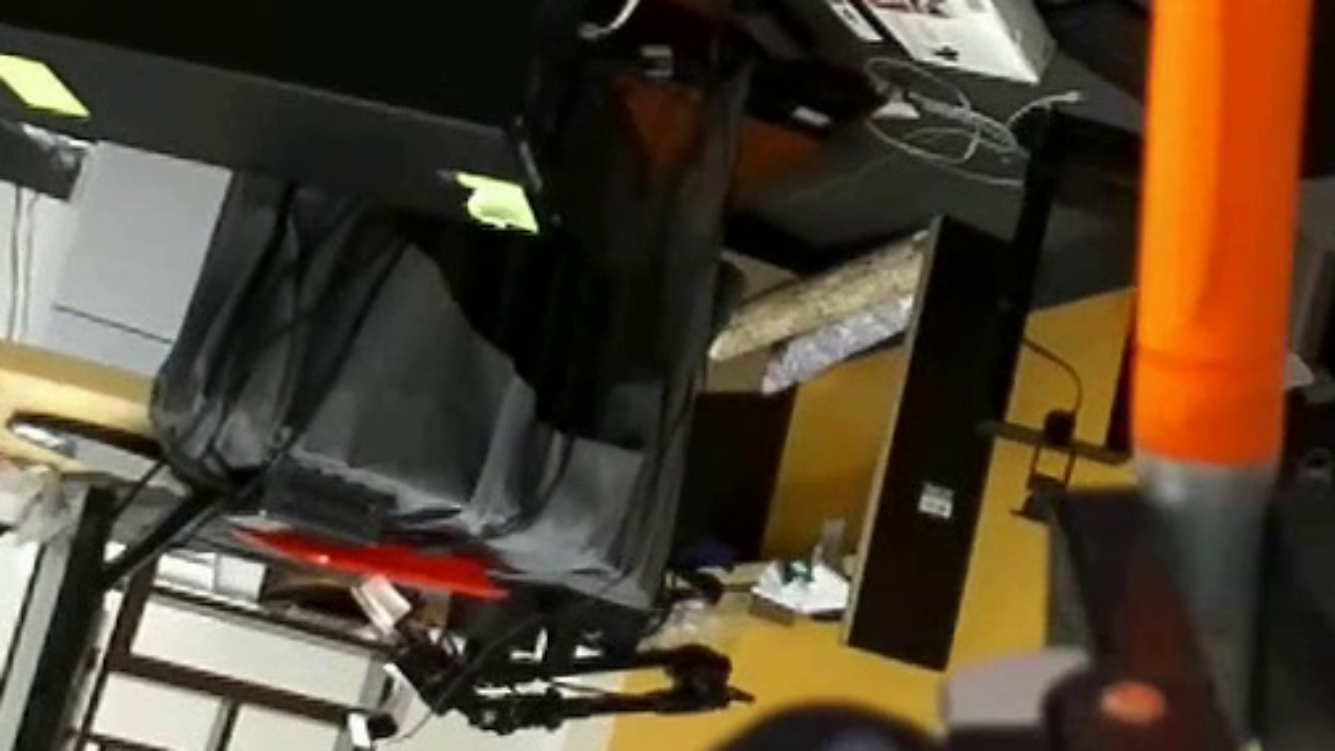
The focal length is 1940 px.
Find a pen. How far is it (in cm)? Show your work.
Position in the image: (1225, 85)
Opposite edges: (1142, 180), (1295, 188)
Size in pixels = √((1295 - 1142)² + (188 - 180)²) = 153 px
Real size ≈ 1.2 cm
Depth = focal length × real size / size in pixels = 1940 × 1.2 / 153 = 15.2 cm
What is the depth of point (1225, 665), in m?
0.159
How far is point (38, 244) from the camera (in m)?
3.476
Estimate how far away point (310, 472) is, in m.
1.642
